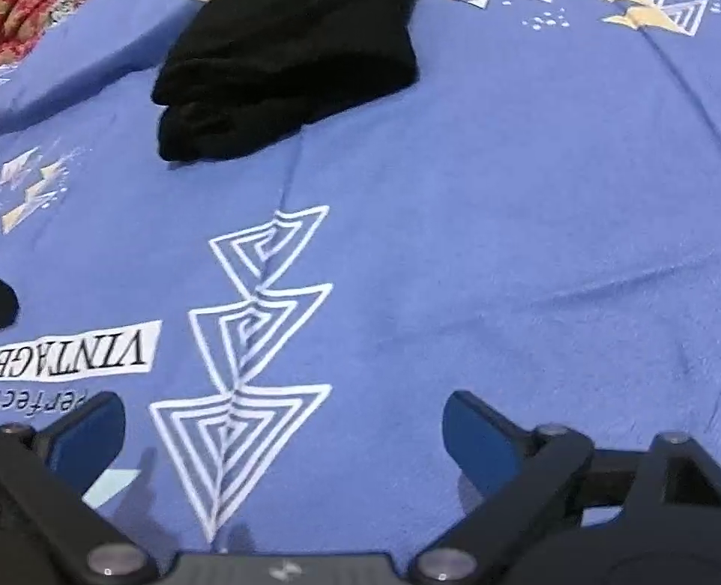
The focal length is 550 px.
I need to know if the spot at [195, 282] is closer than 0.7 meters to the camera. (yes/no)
yes
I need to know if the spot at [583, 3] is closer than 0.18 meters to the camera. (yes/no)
no
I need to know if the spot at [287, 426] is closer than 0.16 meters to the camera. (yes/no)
no
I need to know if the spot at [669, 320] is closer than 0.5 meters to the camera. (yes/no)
yes
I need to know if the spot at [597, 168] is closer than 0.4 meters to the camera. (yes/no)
yes
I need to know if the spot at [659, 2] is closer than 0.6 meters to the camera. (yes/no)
yes
